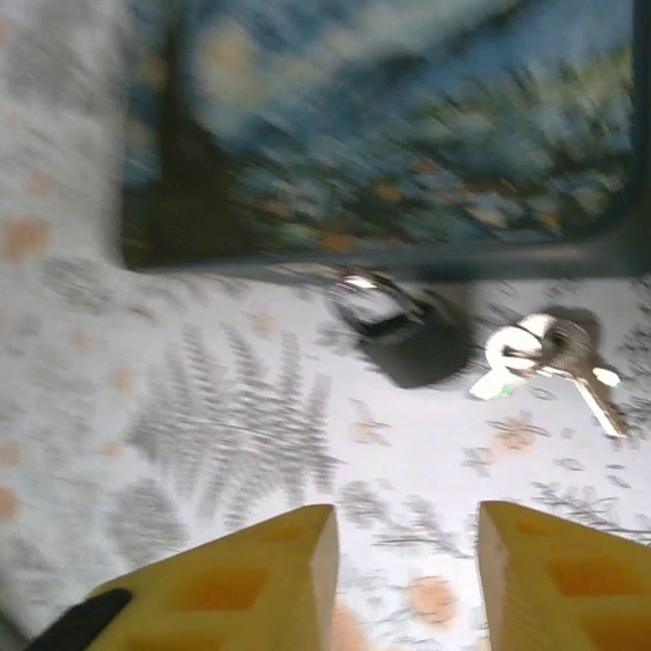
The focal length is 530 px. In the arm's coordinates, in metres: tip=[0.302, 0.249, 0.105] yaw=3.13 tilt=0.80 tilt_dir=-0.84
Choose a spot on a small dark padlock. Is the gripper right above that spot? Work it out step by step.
Small dark padlock: pixel (404, 341)
Spot straight below the gripper: (567, 463)
Error right in the image ≈ -0.045 m
Error up in the image ≈ 0.040 m
Image right, in the arm's axes = (cos(yaw), sin(yaw)) = (cos(3.13), sin(3.13)) = (-1.000, 0.012)
Image up, in the arm's axes = (-sin(yaw), cos(yaw)) = (-0.012, -1.000)
Move = error right × image right + error up × image up = -0.045 × (-1.000, 0.012) + 0.040 × (-0.012, -1.000) = (0.045, -0.041) m
Target = tip + move = (0.302, 0.249) + (0.045, -0.041) = (0.347, 0.208) m
Distance to move = √(0.045² + (-0.041)²) = 0.061 m
Lined up (within 0.02 m)? 0.061 ≥ 0.02, so no
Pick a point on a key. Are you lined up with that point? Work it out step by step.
Key: pixel (590, 387)
Spot straight below the gripper: (567, 463)
Error right in the image ≈ 0.009 m
Error up in the image ≈ 0.024 m
Image right, in the arm's axes = (cos(yaw), sin(yaw)) = (cos(3.13), sin(3.13)) = (-1.000, 0.012)
Image up, in the arm's axes = (-sin(yaw), cos(yaw)) = (-0.012, -1.000)
Move = error right × image right + error up × image up = 0.009 × (-1.000, 0.012) + 0.024 × (-0.012, -1.000) = (-0.009, -0.024) m
Target = tip + move = (0.302, 0.249) + (-0.009, -0.024) = (0.293, 0.225) m
Distance to move = √((-0.009)² + (-0.024)²) = 0.026 m
Lined up (within 0.02 m)? 0.026 ≥ 0.02, so no
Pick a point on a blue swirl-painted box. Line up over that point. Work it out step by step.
Blue swirl-painted box: pixel (398, 110)
Spot straight below the gripper: (567, 463)
Error right in the image ≈ -0.008 m
Error up in the image ≈ 0.086 m
Image right, in the arm's axes = (cos(yaw), sin(yaw)) = (cos(3.13), sin(3.13)) = (-1.000, 0.012)
Image up, in the arm's axes = (-sin(yaw), cos(yaw)) = (-0.012, -1.000)
Move = error right × image right + error up × image up = -0.008 × (-1.000, 0.012) + 0.086 × (-0.012, -1.000) = (0.007, -0.086) m
Target = tip + move = (0.302, 0.249) + (0.007, -0.086) = (0.309, 0.163) m
Distance to move = √(0.007² + (-0.086)²) = 0.086 m
Lined up before moving (within 0.02 m)? 0.086 ≥ 0.02, so no
